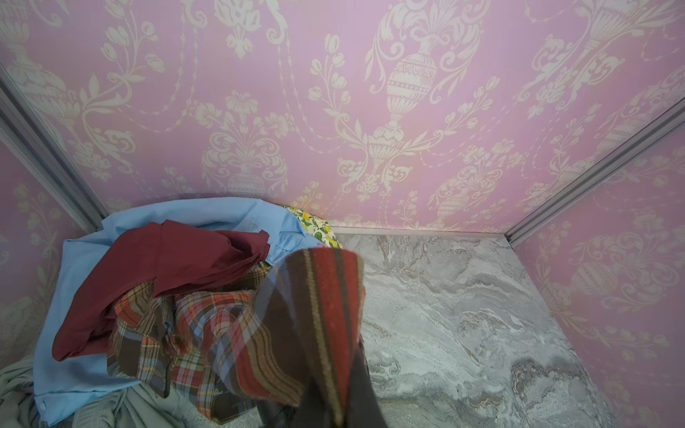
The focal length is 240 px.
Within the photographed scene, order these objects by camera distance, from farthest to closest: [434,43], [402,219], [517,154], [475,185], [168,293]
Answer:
[402,219], [475,185], [517,154], [434,43], [168,293]

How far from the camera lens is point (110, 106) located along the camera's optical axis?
38.6 cm

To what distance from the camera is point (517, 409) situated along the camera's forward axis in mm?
507

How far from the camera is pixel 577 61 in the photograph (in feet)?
1.37

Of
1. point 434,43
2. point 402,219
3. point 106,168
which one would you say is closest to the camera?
point 434,43

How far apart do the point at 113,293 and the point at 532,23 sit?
0.70 m

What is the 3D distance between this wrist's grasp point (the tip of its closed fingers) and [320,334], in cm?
2.7

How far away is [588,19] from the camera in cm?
37.1

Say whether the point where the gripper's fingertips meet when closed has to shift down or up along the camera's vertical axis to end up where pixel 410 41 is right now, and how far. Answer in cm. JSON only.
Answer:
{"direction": "up", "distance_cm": 29.0}

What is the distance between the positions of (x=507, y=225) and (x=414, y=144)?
1.785 ft

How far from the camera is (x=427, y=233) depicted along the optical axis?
2.464 ft

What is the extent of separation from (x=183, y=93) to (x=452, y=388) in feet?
2.37

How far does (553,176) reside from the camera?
25.55 inches

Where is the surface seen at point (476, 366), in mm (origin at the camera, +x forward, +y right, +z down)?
(540, 306, 330)

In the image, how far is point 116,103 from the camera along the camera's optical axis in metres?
0.38

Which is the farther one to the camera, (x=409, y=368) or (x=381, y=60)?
(x=409, y=368)

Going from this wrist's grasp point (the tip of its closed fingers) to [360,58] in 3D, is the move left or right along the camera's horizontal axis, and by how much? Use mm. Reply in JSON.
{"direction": "right", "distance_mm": 32}

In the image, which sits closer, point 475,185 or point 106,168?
point 106,168

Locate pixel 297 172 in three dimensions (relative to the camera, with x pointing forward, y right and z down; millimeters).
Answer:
(535, -94, -77)

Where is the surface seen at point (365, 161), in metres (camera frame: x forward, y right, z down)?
(0.531, 0.056, -0.101)

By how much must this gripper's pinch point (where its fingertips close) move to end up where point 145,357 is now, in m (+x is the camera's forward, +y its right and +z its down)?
(0.194, -0.233, 0.115)

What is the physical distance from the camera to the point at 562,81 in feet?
1.45

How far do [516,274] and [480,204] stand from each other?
23.8 cm

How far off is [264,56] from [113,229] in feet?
1.31

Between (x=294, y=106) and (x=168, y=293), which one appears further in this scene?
(x=294, y=106)

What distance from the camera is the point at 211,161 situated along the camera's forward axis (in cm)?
48.8

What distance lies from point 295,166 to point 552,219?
797 mm
